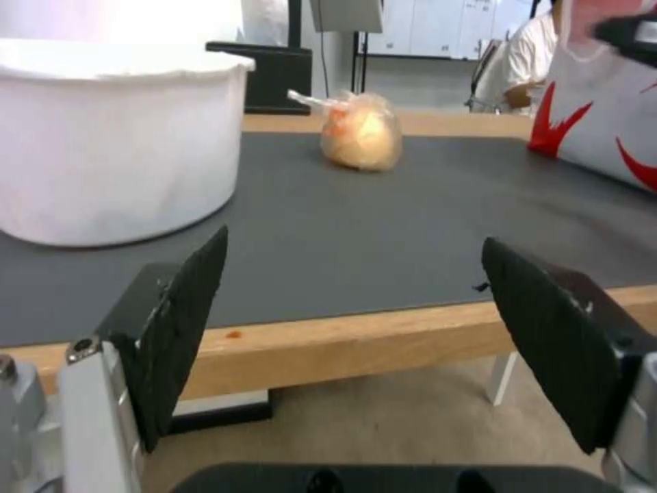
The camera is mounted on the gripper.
The bowl @ (116, 137) is at a depth of 23.5 cm.
The camera sees pixel (640, 287) at a depth of 26.9 cm.
In camera coordinates, pixel (81, 176) has a depth of 23.9 cm.
The straight-line distance between pixel (407, 85) and the bowl @ (116, 137) is 301.8 cm.
The estimated depth of pixel (552, 216) from the camera is 35.7 cm.
